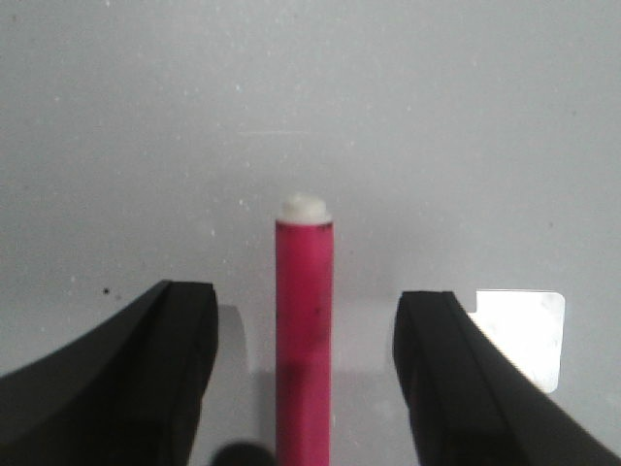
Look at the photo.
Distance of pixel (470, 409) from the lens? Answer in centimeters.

7.6 centimeters

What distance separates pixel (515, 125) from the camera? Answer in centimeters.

13.9 centimeters

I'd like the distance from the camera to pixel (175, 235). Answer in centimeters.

14.2 centimeters

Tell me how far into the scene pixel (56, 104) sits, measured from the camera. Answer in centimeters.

13.8 centimeters

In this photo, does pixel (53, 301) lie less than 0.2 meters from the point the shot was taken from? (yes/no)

yes

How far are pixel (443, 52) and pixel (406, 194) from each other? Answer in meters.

0.042 meters

